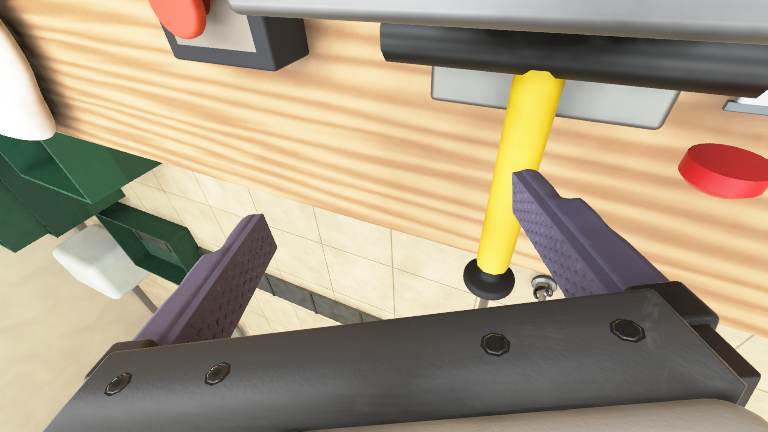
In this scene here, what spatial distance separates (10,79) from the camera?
53.2 centimetres

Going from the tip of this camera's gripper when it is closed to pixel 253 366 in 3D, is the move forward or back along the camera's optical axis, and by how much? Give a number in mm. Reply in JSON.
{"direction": "back", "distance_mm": 90}

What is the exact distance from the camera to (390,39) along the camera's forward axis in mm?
156

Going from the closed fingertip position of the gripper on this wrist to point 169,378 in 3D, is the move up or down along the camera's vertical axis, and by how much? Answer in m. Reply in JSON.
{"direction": "down", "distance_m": 0.032}

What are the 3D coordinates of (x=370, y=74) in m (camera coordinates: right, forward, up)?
(-0.013, 0.318, 0.134)

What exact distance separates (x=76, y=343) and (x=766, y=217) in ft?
19.172

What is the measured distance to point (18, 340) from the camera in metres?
3.615

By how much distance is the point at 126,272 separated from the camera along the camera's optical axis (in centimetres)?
332.7

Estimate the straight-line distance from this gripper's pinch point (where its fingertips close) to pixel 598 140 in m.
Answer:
0.213

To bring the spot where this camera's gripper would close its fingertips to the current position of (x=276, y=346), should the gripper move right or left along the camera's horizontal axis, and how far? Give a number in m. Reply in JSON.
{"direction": "left", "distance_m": 0.022}

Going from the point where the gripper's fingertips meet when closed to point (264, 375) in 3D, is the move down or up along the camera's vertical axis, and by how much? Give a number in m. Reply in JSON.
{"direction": "down", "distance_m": 0.030}

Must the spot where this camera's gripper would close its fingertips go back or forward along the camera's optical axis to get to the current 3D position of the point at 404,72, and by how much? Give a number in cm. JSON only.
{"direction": "forward", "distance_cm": 15.0}

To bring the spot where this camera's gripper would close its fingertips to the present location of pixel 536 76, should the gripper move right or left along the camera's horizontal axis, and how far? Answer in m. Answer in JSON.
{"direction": "right", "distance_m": 0.063}

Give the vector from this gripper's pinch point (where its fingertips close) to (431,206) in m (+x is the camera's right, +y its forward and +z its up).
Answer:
(0.054, 0.235, 0.009)

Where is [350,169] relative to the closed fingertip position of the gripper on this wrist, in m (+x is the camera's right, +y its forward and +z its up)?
(-0.041, 0.254, 0.055)

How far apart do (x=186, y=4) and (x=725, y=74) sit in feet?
1.058

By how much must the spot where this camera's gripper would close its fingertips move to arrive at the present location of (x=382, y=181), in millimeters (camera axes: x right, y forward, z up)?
(-3, 244, 39)

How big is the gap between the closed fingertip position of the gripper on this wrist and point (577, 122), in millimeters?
203

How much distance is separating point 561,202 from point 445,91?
0.129 m

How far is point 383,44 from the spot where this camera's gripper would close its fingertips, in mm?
79
